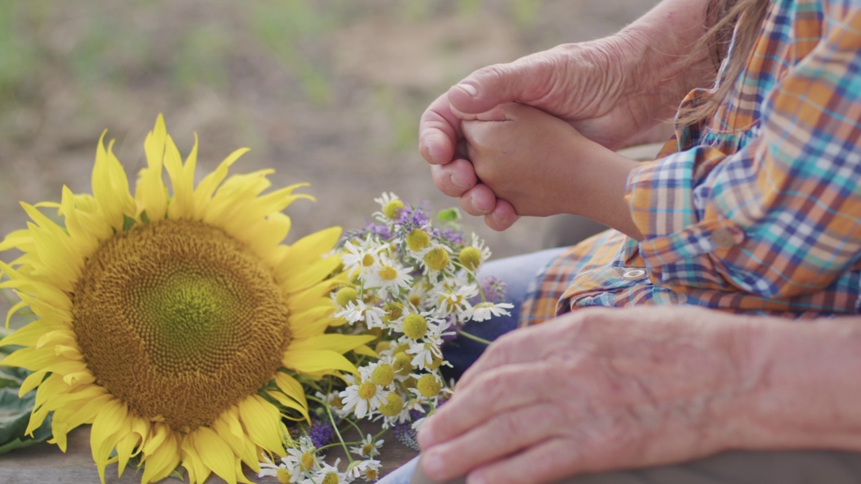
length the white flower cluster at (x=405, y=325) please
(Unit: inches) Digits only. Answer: 7.0
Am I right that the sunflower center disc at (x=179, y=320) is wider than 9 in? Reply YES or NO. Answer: NO
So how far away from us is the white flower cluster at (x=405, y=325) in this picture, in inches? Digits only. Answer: 26.1
